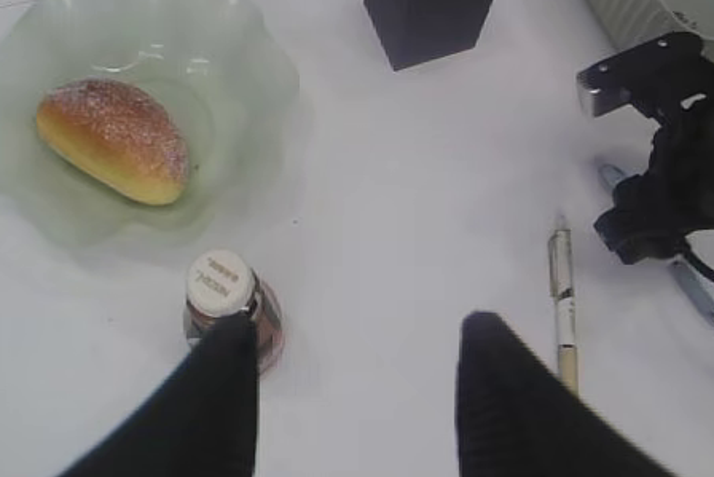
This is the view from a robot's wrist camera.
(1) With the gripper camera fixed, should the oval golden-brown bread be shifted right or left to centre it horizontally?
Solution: Right
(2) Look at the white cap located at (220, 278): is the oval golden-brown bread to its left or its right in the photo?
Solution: Left
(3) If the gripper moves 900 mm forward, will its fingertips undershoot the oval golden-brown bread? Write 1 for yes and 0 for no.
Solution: 0
